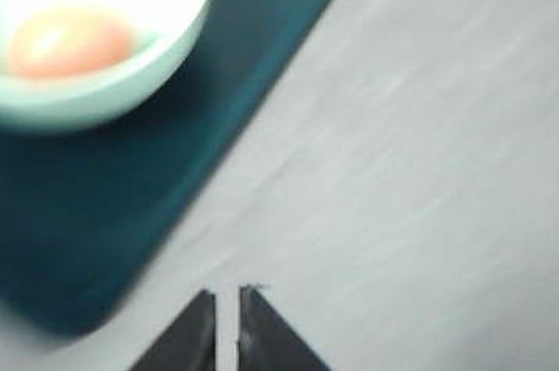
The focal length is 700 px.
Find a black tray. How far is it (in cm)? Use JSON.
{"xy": [50, 222], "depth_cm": 31.0}
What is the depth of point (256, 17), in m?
0.37
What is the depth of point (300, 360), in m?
0.10
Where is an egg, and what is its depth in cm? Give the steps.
Position in the image: (64, 42)
Edge pixels: (8, 47), (133, 37)
Apparent size = √((133 - 8)² + (47 - 37)²) = 125 px
Actual size ≈ 5.9 cm
Depth = focal length · actual size / apparent size = 700 · 5.9 / 125 = 33.0 cm
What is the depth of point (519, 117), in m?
0.34
